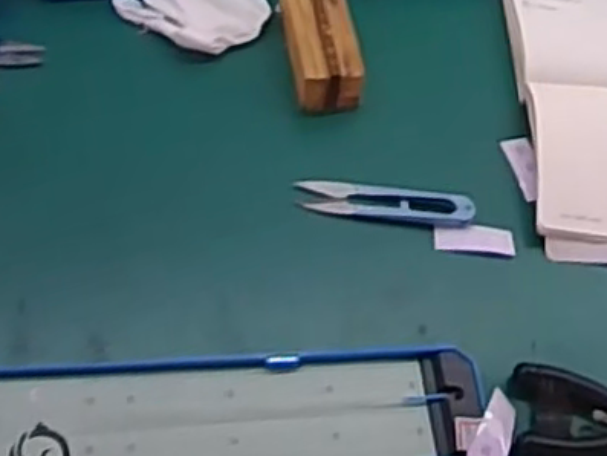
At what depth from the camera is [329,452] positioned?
0.482 meters

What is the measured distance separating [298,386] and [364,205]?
12.6cm

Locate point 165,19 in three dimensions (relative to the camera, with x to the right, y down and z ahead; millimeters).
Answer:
(-91, -137, 622)

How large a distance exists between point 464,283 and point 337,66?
154mm

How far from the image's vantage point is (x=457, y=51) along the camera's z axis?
65.6cm

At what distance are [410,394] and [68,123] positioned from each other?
0.866ft

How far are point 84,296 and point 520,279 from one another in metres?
0.247

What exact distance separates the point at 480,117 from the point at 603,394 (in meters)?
0.200

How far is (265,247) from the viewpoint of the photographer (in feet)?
1.801

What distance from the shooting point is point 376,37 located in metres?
0.649

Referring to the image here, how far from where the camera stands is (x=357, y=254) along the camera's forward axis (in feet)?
1.818

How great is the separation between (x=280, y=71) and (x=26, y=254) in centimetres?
20.7

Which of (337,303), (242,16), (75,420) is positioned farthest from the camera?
(242,16)

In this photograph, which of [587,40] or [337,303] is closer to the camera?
[337,303]

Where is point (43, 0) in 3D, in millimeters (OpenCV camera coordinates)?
(-173, -151, 622)

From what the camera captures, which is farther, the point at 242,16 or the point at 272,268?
the point at 242,16

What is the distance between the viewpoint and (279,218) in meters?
0.562

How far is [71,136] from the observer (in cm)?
57.5

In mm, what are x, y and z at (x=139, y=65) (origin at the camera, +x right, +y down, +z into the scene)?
(-107, -106, 615)

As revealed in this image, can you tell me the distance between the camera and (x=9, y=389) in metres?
0.481

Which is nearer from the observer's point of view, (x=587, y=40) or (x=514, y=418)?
(x=514, y=418)

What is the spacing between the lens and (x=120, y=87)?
0.604 meters

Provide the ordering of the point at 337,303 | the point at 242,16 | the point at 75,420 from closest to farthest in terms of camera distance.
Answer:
the point at 75,420
the point at 337,303
the point at 242,16
